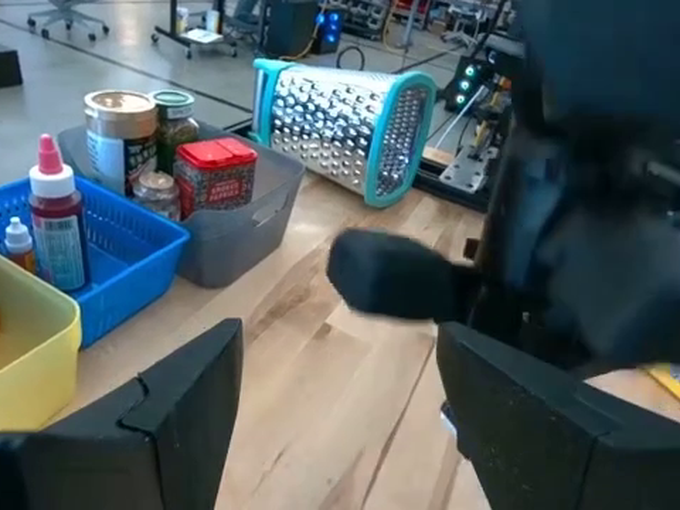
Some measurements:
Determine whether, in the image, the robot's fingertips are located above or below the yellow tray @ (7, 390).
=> above
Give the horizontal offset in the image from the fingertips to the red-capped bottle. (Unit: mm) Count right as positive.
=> -180
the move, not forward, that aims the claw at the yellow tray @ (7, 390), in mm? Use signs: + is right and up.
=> [-155, -82]
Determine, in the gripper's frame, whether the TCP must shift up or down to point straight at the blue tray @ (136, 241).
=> down
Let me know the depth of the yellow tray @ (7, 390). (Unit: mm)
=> 224
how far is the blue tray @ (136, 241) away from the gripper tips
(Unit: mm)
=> 308
